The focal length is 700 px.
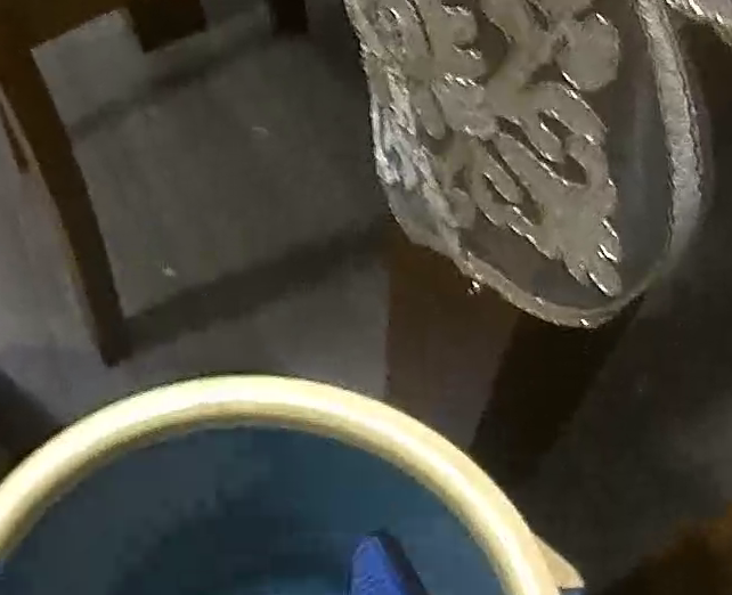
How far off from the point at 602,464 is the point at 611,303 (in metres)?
0.393

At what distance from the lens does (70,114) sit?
2.595 feet

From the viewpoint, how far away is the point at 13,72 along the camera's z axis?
1.101 ft

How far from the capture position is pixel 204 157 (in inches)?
29.10

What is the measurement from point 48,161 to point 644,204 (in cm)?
35.0

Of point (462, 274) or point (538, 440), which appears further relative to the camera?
point (538, 440)

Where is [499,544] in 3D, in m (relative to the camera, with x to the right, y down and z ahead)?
(0.055, 0.092, 0.256)

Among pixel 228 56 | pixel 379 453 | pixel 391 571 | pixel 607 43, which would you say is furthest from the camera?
pixel 228 56

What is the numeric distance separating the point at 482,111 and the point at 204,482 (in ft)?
0.710

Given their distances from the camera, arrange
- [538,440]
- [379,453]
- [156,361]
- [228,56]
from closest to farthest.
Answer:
[379,453] → [538,440] → [156,361] → [228,56]

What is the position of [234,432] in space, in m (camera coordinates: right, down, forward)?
(-0.056, 0.058, 0.296)

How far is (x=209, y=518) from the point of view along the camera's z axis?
1.129 ft

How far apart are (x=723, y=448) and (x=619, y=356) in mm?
130

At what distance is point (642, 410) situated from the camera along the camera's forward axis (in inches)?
23.03

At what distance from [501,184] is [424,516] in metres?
0.145

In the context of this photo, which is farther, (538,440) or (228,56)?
(228,56)

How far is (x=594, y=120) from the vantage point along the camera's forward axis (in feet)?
0.578

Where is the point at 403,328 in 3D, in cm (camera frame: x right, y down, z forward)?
(2.1, 1.7, 39.8)

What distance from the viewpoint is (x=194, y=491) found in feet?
1.059

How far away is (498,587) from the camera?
25.9cm

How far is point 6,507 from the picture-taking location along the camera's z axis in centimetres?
25.6

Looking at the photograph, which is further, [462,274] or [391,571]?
[462,274]

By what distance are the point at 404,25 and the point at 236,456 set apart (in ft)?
0.662
